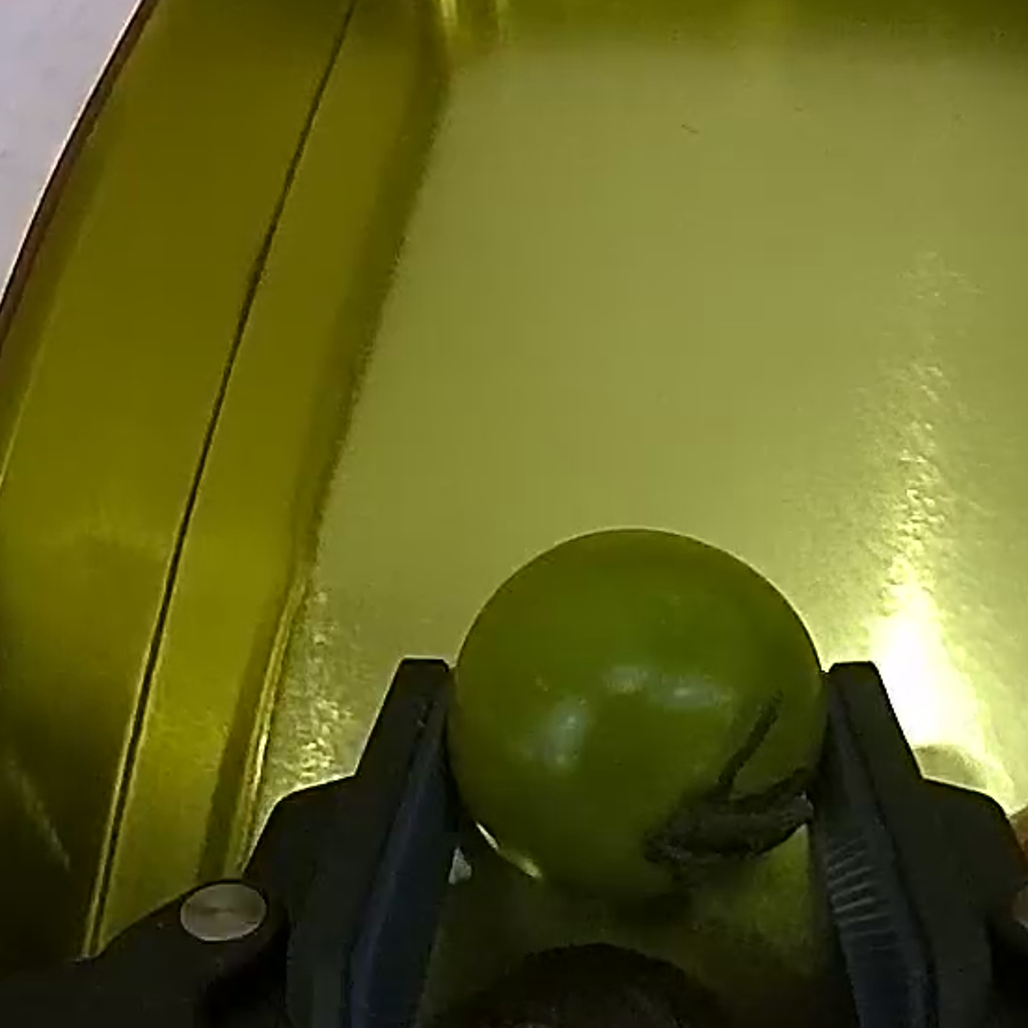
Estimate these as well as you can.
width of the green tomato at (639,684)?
Roughly 3.5cm
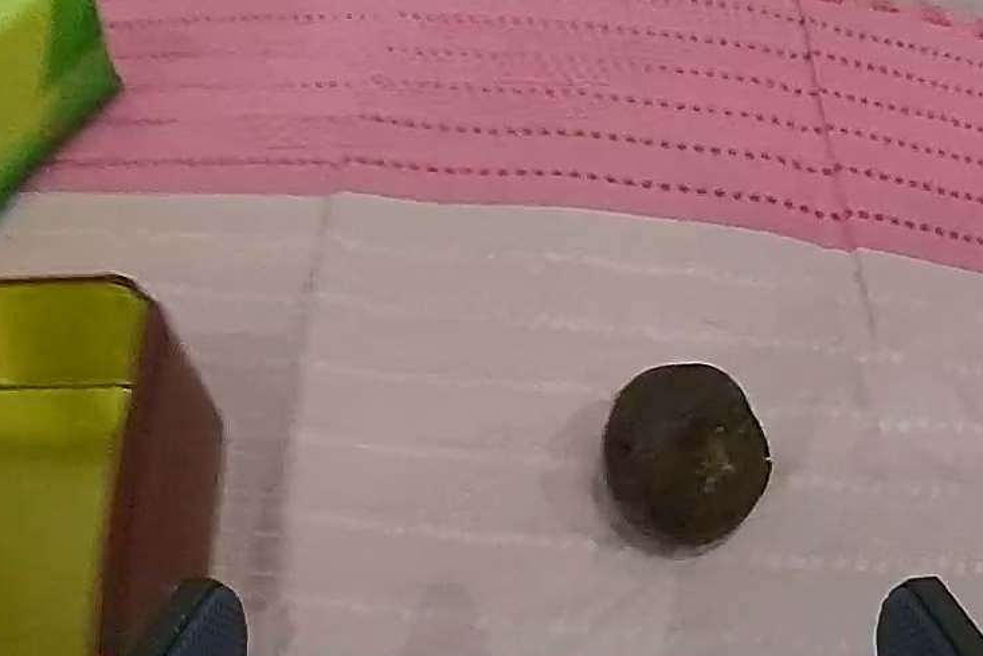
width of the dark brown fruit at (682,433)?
Roughly 3.6cm
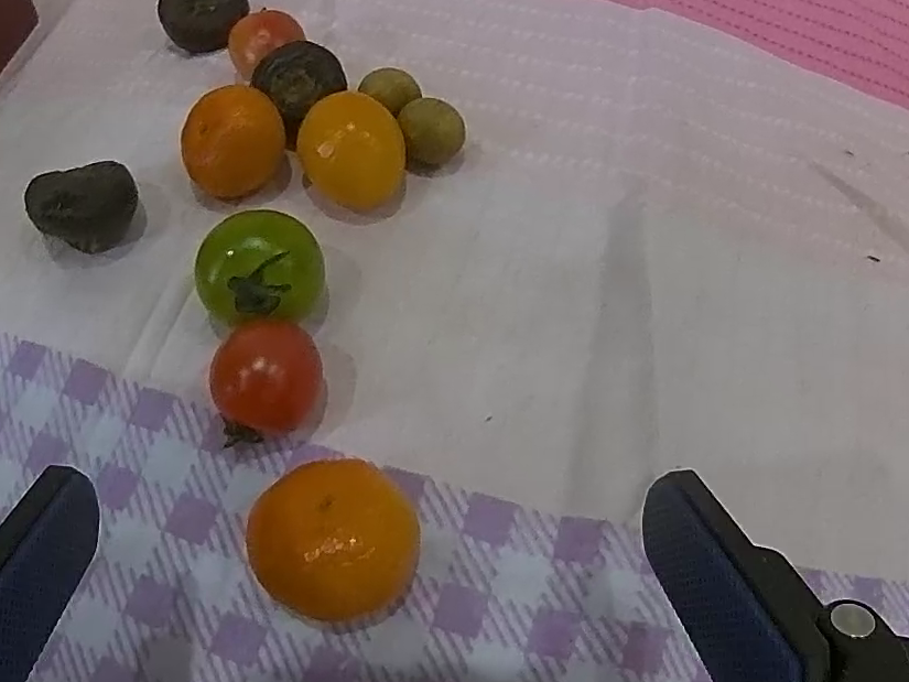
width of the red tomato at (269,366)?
Roughly 3.0cm
